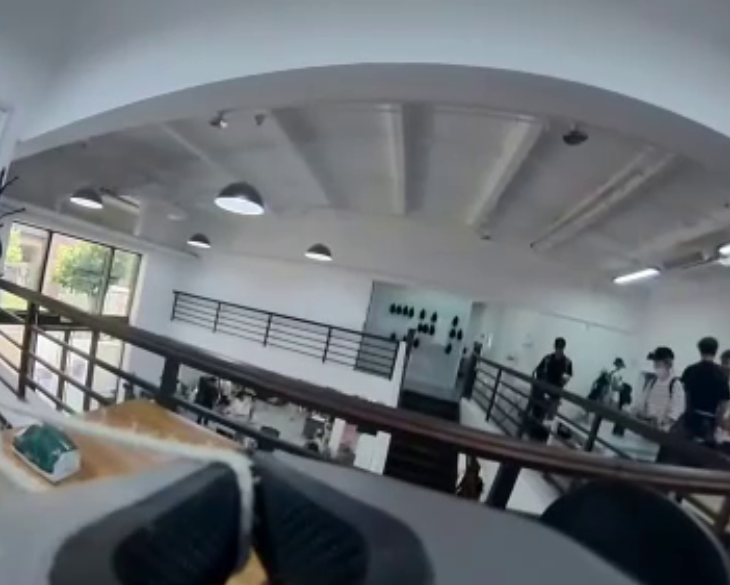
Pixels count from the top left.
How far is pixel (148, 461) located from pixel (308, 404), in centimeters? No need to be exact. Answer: Roughly 53 cm in a straight line.
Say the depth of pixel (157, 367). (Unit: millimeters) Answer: Its depth is about 6035 mm.
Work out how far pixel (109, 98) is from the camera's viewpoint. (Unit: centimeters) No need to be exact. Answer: Close to 120 cm.
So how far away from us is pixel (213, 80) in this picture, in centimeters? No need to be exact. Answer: 110 cm or so.
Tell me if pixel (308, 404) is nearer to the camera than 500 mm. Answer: No
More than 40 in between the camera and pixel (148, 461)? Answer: No
